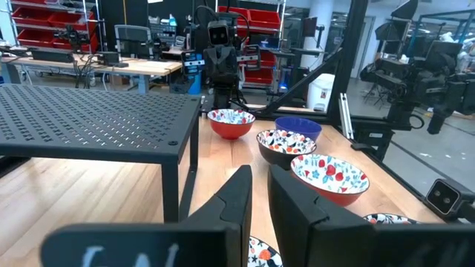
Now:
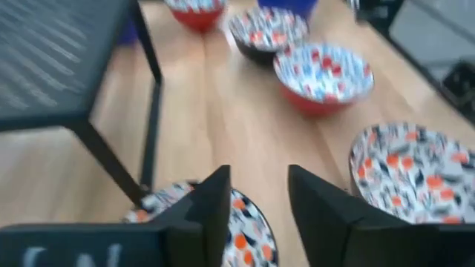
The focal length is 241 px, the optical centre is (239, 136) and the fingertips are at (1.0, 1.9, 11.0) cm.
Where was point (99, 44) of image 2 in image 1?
[186, 125]
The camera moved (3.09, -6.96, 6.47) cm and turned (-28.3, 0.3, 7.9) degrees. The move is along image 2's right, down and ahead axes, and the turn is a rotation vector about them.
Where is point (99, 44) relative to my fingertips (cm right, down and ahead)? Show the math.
Same point in image 1: (186, 125)
Lens distortion: small
Corrected for the turn = (186, 125) rotated by (28.3, -0.3, -7.9) degrees = (166, 2)
Shift in x = 166 - 99 = 67 px
Pixels from centre = 166 - 239 = -73 px
Depth = (focal length * move right - pixels from centre * move ahead) / shift = (241 * 3.09 - (-73) * 6.47) / 67 = (744.69 - (-472.31)) / 67 = 1217 / 67 = 18.2 cm
Right of the camera = (x - centre x) * depth / focal length = (99 - 239) * 18.2 / 241 = -10.6 cm
Down from the camera = (y - centre y) * depth / focal length = (44 - 136) * 18.2 / 241 = -6.9 cm
From the fingertips = (right, down, depth) - fingertips = (-10.6, -6.9, 18.2) - (1.0, 1.9, 11.0) = (-11.6, -8.8, 7.2) cm
Between the fingers? no
